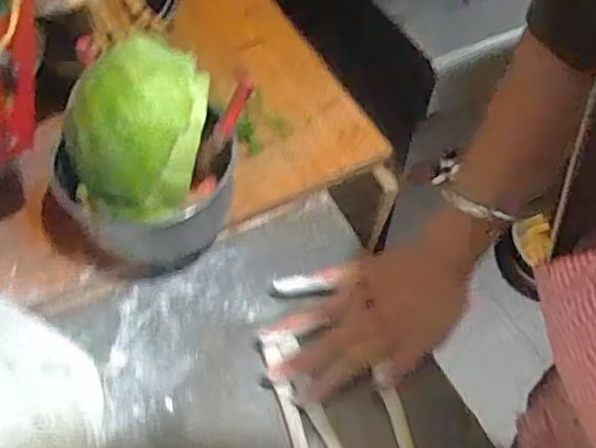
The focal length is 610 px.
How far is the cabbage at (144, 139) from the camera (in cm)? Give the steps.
Endpoints: (136, 33), (136, 221)
Physical span ≈ 15.3 cm
Apparent span = 221 - 33 = 188 px
Distance from the camera = focal length × physical span / apparent span = 610 × 15.3 / 188 = 49.6 cm
